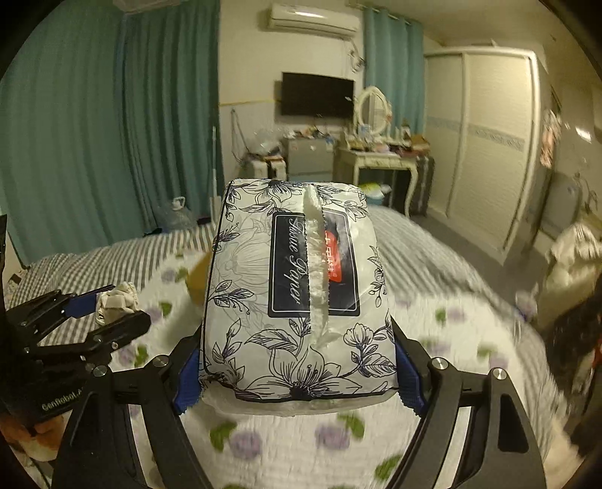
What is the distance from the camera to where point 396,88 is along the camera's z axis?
1.88 metres

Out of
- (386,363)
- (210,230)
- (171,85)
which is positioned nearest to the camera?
(386,363)

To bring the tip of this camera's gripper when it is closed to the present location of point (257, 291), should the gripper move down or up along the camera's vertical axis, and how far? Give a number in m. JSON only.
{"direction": "up", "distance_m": 0.022}

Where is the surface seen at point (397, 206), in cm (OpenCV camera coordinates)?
(108.4, -51.2, 241.8)

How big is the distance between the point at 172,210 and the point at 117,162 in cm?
75.6

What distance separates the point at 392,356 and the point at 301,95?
2202 mm

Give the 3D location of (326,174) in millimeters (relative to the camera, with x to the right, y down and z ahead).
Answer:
(224, -663, 1895)

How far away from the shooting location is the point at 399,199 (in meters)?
2.36

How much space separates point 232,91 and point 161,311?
78.36 inches

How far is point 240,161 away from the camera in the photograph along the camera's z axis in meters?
1.97

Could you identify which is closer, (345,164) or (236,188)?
(236,188)

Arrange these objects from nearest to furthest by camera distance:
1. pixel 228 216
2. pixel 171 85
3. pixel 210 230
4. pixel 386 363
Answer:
pixel 386 363, pixel 228 216, pixel 210 230, pixel 171 85

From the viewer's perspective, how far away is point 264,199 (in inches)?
4.47

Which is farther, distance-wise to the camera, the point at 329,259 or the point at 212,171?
the point at 212,171

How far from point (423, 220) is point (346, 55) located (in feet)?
6.33

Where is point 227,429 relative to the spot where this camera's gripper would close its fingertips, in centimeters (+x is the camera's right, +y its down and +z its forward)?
(-9.4, 18.9, 9.2)

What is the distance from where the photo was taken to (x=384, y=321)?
8.5 cm

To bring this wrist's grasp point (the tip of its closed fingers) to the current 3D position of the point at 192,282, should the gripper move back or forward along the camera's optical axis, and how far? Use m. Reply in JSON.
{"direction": "forward", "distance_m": 0.176}

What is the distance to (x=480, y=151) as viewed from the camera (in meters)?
1.54

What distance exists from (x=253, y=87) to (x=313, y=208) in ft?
7.05

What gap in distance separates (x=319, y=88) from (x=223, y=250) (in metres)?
2.23

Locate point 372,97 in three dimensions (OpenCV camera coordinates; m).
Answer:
(0.729, -1.566, 1.884)

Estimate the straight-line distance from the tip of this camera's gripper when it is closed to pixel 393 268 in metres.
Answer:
0.44

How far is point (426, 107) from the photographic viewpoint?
2038 mm

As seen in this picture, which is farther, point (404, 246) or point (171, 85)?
point (171, 85)

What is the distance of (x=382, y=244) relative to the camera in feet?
1.86

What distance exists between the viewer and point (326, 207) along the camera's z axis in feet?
0.36
